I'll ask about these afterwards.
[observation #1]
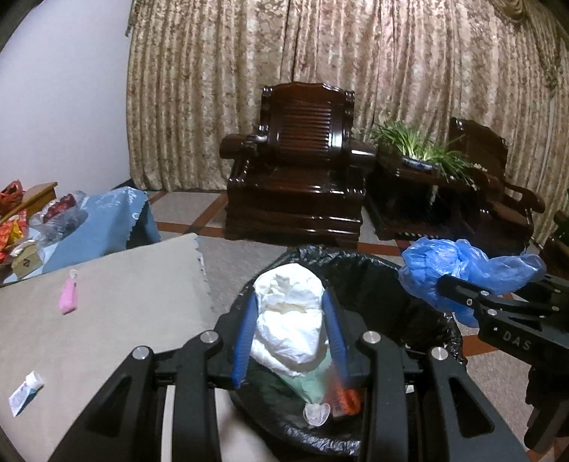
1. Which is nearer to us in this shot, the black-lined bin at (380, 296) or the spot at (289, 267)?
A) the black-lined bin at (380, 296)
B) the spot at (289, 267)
B
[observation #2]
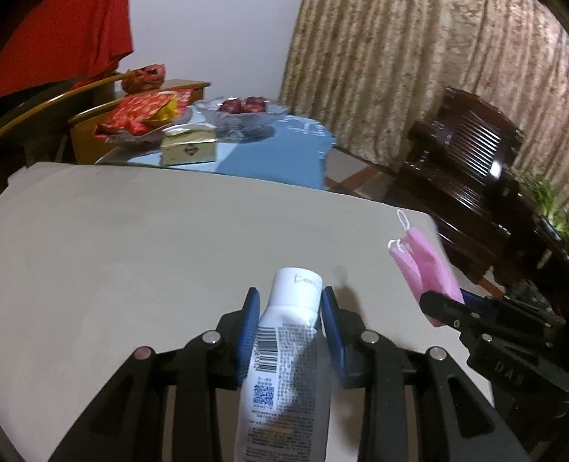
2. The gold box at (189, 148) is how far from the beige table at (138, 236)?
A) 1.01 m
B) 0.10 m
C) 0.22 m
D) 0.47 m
C
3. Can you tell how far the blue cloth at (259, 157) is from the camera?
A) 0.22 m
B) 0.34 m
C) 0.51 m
C
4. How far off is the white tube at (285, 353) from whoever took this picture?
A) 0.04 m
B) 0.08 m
B
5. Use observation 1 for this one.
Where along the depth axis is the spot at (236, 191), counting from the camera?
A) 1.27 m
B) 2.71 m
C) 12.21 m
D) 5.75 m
A
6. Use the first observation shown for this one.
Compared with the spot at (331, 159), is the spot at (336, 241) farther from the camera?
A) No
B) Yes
A
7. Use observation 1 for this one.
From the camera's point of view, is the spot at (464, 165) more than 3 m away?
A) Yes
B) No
B
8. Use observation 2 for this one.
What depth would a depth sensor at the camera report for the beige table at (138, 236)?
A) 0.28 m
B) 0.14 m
A
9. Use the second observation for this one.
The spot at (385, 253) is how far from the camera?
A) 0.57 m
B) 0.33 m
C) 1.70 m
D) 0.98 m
B
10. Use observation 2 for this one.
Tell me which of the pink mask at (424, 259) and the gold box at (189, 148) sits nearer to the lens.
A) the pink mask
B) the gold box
A
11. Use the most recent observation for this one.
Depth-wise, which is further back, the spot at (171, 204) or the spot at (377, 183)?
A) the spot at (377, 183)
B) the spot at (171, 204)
A
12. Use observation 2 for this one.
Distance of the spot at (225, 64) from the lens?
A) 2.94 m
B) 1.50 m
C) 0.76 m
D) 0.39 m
B
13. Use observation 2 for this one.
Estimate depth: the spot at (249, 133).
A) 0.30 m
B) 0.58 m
B
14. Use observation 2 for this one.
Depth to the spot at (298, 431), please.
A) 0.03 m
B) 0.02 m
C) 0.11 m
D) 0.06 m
D
